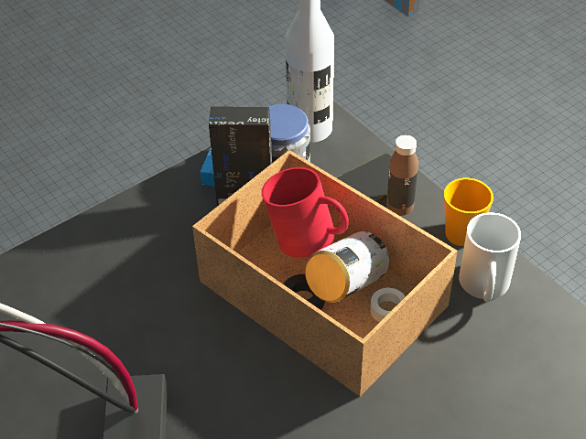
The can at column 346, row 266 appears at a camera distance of 4.3 ft.
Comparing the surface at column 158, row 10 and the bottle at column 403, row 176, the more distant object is the surface at column 158, row 10.
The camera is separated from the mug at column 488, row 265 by 4.5 ft.
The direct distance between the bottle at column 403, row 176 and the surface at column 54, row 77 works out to 6.6 ft.
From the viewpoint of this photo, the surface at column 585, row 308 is 4.6 ft away.
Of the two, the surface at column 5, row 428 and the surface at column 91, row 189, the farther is the surface at column 91, row 189.
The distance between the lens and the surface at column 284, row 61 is 10.6 ft.
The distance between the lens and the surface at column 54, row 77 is 10.5 ft.
